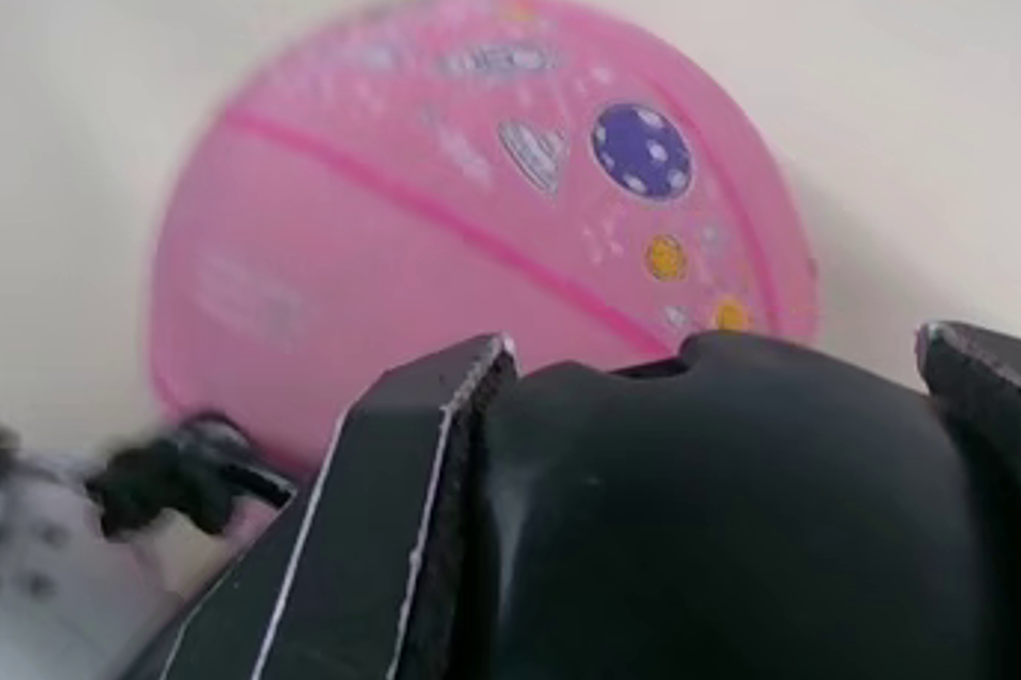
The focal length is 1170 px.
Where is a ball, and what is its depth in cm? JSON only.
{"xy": [476, 158], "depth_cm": 26.1}
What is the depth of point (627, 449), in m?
0.073
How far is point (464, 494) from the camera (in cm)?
7.5
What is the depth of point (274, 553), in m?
0.066
